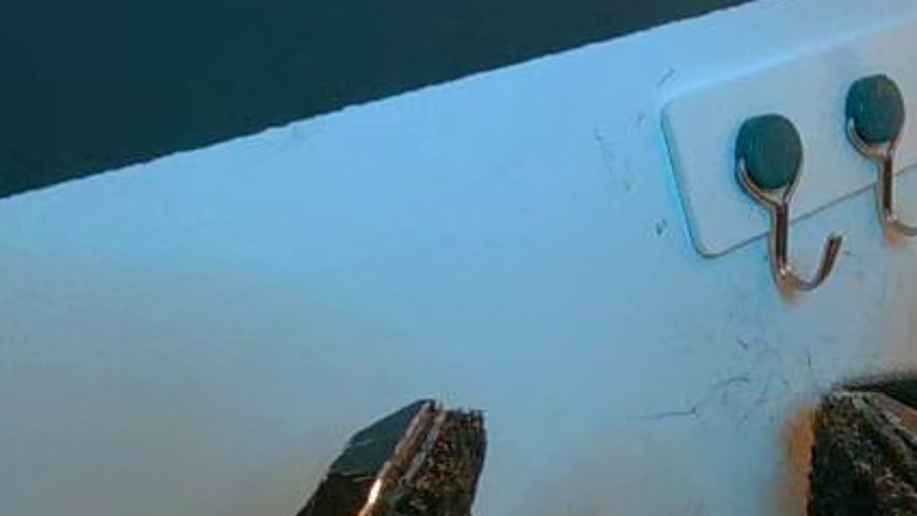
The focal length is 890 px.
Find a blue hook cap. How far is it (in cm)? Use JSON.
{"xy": [768, 139], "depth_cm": 20.3}
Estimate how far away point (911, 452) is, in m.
0.09
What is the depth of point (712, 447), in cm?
20.1
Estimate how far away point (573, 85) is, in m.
0.18
